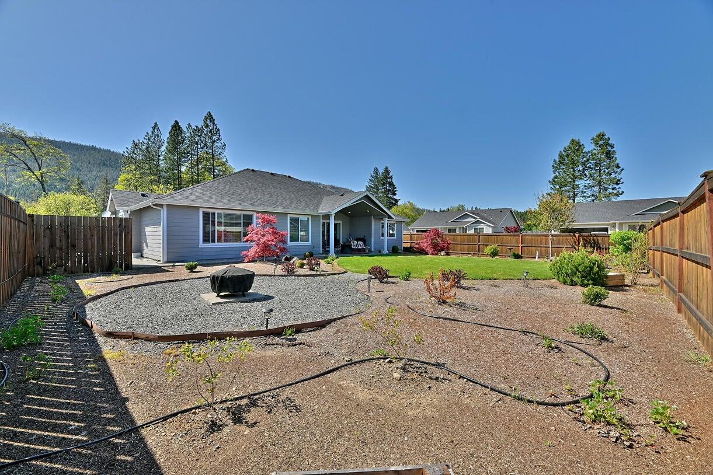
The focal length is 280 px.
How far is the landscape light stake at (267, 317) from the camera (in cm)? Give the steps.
Endpoints: (265, 307), (268, 329)
True size ≈ 27.2 cm
Size in pixels = sqrt((268 - 265)^2 + (329 - 307)^2) = 22 px
Depth = focal length * true size / size in pixels = 280 * 27.2 / 22 = 346.2 cm
